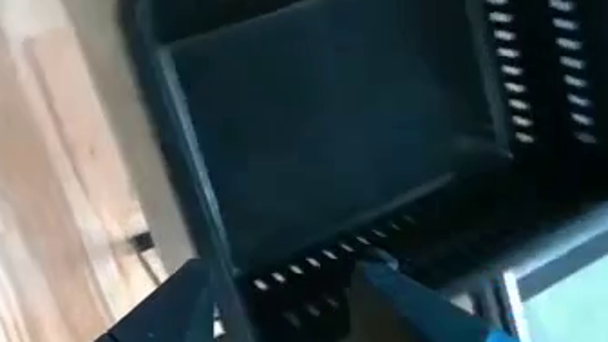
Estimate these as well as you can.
I need to point straight at the black basket at (x=400, y=107). How much left/right, how much up/down? Round it.
2 inches to the right, then 0 inches up
Along the approach direction, how far is the black basket at (x=400, y=107) past the fingertips? Round it.
5 inches
